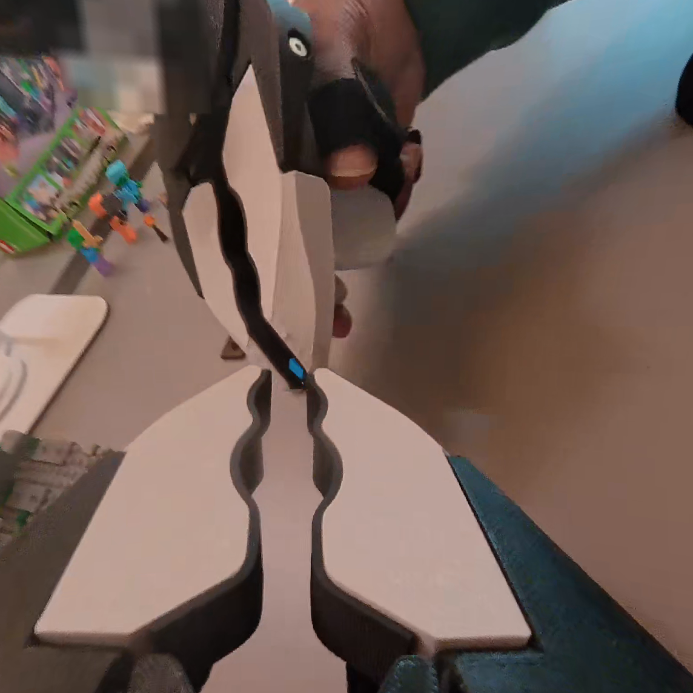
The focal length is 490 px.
From the viewpoint of this photo, pixel (235, 601) is 6.4cm away.
The camera depth at pixel (473, 161) is 30.9cm.
The distance of pixel (235, 601) from pixel (294, 97) is about 13.3cm.
The segment joining pixel (636, 600) and pixel (355, 482) has a length of 11.6cm.
Measured from the camera, the farther of pixel (48, 265) and pixel (636, 600) is pixel (48, 265).
The distance between the camera and pixel (355, 482) comes out to 8.6cm.
Looking through the camera, pixel (294, 97) is about 14.7cm away.
